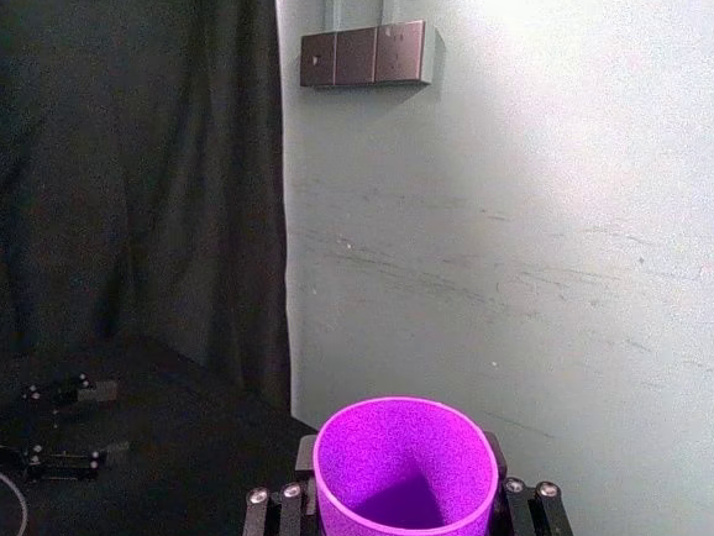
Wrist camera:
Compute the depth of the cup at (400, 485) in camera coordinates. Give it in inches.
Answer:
6.2in.
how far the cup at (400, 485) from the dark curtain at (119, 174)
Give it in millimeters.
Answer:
846mm.
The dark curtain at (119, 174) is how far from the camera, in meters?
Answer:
0.849m.
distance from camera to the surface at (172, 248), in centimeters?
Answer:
92.5cm.
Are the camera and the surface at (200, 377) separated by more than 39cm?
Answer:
Yes.
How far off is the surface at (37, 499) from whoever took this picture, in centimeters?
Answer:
50.0cm.
